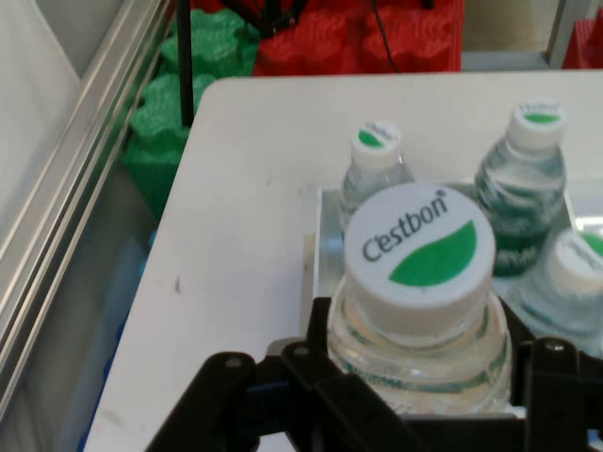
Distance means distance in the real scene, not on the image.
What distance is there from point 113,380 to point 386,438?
0.449 m

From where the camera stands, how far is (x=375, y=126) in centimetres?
36.3

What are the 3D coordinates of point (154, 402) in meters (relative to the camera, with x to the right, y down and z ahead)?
(-0.124, 0.148, 0.480)

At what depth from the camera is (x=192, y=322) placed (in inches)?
20.40

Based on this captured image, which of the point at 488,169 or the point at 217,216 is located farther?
the point at 217,216

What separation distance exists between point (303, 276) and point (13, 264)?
317 millimetres

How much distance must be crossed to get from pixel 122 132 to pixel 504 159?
0.550 m

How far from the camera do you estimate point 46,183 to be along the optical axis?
2.220 ft

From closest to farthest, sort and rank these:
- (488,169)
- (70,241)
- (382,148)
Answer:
(382,148) → (488,169) → (70,241)

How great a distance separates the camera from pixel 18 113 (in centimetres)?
67.4

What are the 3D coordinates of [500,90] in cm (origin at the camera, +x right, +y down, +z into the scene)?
(22.0, -14.9, 63.5)

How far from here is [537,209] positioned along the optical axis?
1.276ft

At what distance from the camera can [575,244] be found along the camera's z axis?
0.295 m

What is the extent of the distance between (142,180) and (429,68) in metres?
0.427

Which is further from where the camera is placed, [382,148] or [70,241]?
[70,241]

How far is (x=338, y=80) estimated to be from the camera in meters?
0.683

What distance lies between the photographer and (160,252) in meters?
0.570
